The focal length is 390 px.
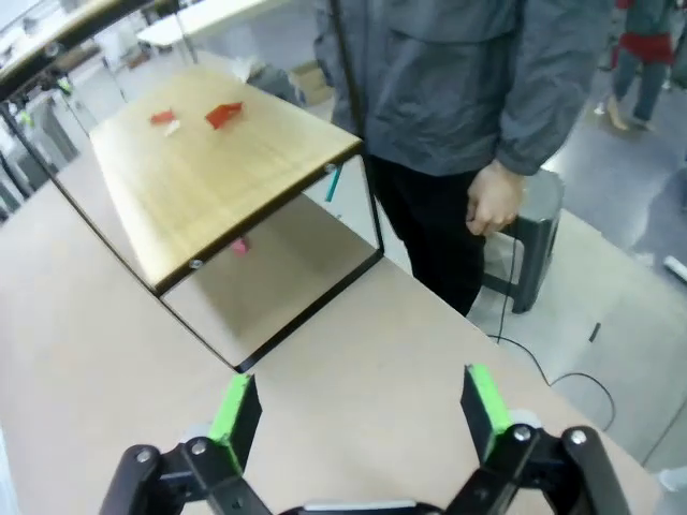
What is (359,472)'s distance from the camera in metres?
0.304

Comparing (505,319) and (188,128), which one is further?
(505,319)

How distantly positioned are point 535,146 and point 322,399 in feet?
1.294

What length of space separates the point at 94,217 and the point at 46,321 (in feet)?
0.714

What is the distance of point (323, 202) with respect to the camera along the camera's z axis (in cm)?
178.8

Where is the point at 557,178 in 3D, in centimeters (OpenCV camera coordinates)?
(68.8, -28.4, 108.8)

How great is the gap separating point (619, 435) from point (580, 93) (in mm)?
1111

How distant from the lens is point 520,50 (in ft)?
1.220

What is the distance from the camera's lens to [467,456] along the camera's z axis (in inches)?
11.56

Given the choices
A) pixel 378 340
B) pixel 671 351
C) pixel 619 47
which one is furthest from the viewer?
pixel 619 47

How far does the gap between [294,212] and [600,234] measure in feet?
4.689

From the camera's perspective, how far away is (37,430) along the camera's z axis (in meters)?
0.376

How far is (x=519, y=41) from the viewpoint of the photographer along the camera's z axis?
36.8cm

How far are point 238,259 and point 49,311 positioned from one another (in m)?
0.356

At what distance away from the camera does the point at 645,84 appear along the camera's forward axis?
146.0 cm

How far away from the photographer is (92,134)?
1.534 feet

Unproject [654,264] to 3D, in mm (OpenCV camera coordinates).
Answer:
(1282, -11, 1226)

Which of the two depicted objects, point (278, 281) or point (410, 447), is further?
point (278, 281)

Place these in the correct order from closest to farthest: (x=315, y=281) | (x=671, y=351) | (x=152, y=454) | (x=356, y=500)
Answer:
(x=152, y=454), (x=356, y=500), (x=315, y=281), (x=671, y=351)

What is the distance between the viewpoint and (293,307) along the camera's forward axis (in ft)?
1.381

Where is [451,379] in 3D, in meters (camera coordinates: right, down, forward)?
(0.101, 0.104, 0.341)

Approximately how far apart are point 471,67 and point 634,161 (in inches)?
71.36

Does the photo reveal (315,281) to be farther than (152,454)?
Yes
